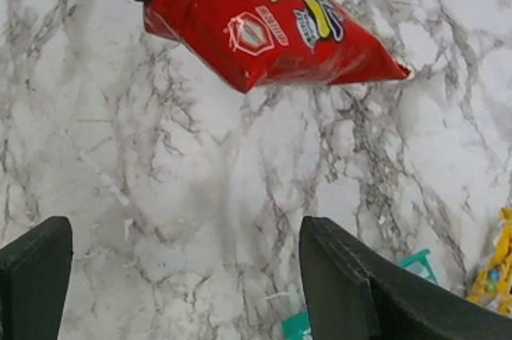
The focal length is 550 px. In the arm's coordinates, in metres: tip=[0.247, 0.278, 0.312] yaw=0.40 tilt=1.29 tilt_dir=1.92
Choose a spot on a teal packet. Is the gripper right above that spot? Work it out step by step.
Teal packet: pixel (297, 339)
Spot straight below the gripper: (136, 338)
Error right in the picture: about 0.124 m
Error up in the picture: about -0.002 m
Picture right, in the arm's axes = (cos(yaw), sin(yaw)) = (cos(0.40), sin(0.40)) = (0.921, 0.389)
Picture up, in the arm's axes = (-sin(yaw), cos(yaw)) = (-0.389, 0.921)
Move = error right * picture right + error up * picture up = 0.124 * (0.921, 0.389) + (-0.002) * (-0.389, 0.921) = (0.115, 0.046) m
Goal = tip + move = (0.247, 0.278) + (0.115, 0.046) = (0.362, 0.324) m
Length of the move = sqrt(0.115^2 + 0.046^2) = 0.124 m
Lined up (within 0.02 m)? 0.124 >= 0.02, so no
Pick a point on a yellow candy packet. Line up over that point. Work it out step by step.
Yellow candy packet: pixel (501, 262)
Spot straight below the gripper: (136, 338)
Error right in the picture: about 0.297 m
Error up in the picture: about 0.055 m
Picture right, in the arm's axes = (cos(yaw), sin(yaw)) = (cos(0.40), sin(0.40)) = (0.921, 0.389)
Picture up, in the arm's axes = (-sin(yaw), cos(yaw)) = (-0.389, 0.921)
Move = error right * picture right + error up * picture up = 0.297 * (0.921, 0.389) + 0.055 * (-0.389, 0.921) = (0.252, 0.166) m
Goal = tip + move = (0.247, 0.278) + (0.252, 0.166) = (0.499, 0.444) m
Length of the move = sqrt(0.252^2 + 0.166^2) = 0.302 m
Lined up before the move (within 0.02 m)? 0.302 >= 0.02, so no
